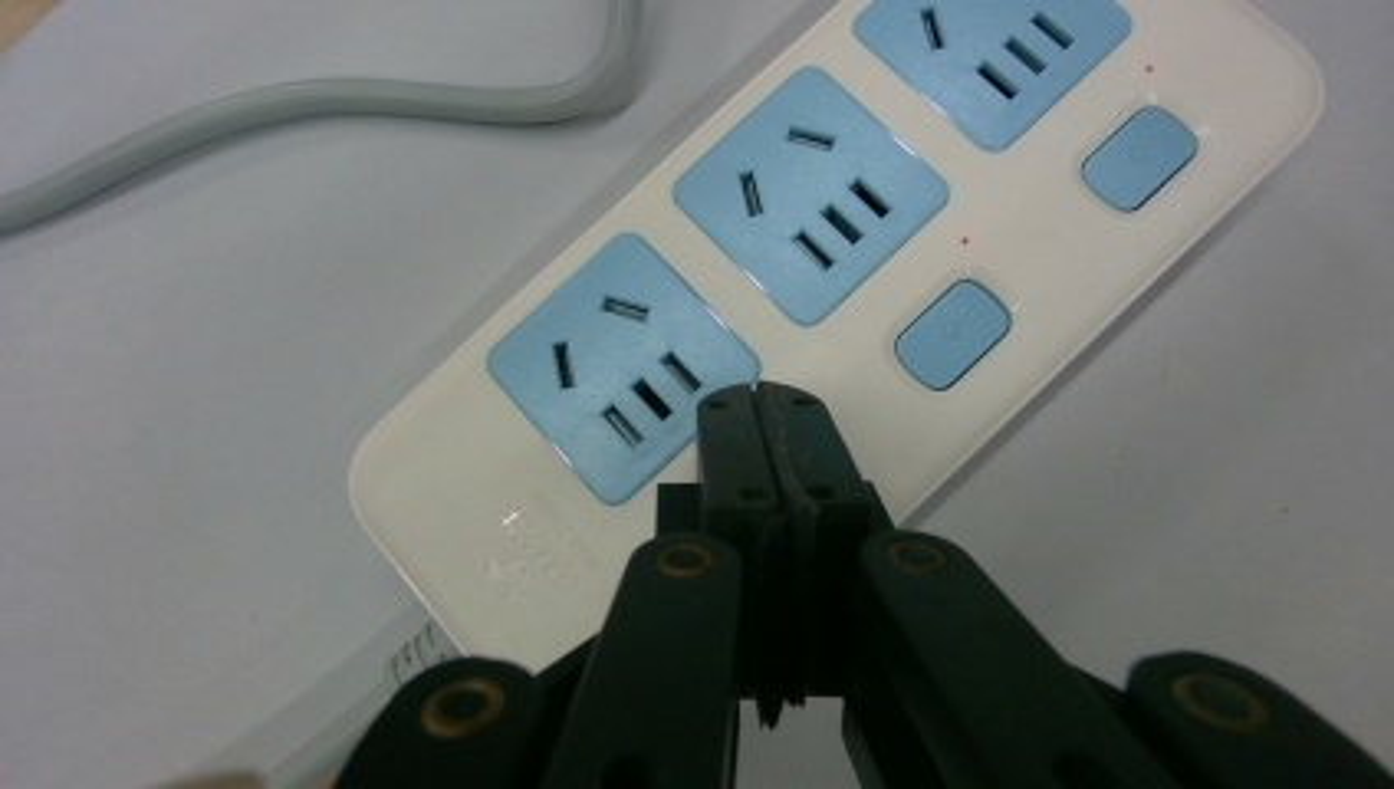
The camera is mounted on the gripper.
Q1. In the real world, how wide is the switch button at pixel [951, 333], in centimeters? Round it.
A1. 1

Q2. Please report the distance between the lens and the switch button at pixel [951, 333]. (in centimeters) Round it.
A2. 11

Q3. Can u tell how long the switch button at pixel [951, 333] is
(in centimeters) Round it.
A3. 2

